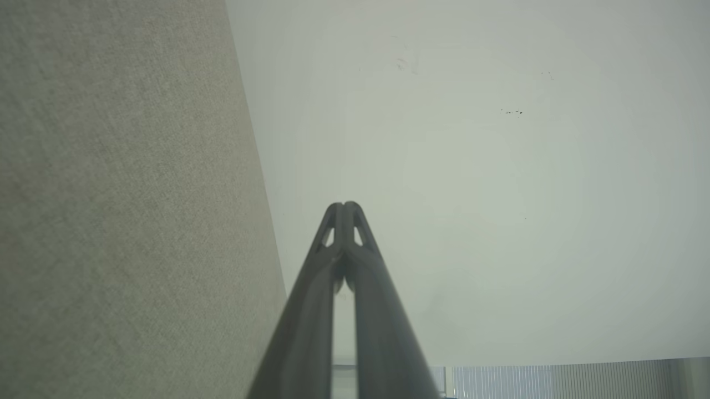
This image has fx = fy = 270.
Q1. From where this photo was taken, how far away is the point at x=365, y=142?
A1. 60.7 centimeters

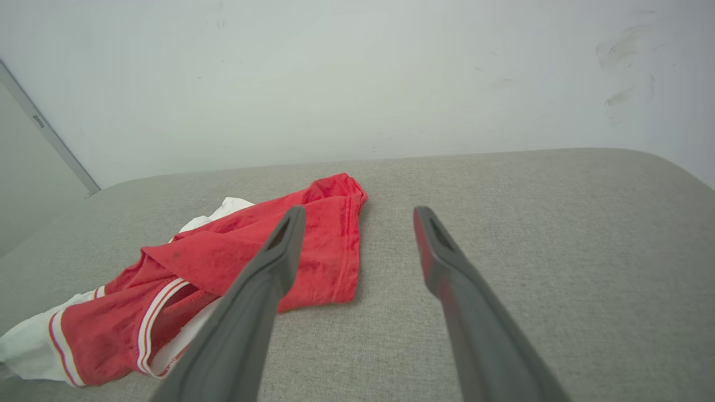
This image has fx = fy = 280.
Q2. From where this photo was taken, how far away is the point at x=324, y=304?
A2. 24.4 centimeters

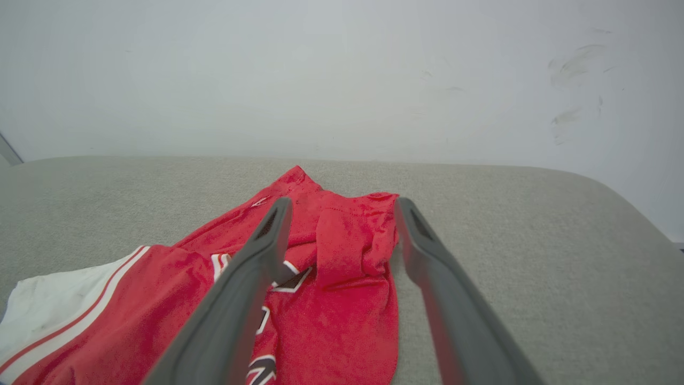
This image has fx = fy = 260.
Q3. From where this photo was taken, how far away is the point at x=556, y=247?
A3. 24.2 centimeters

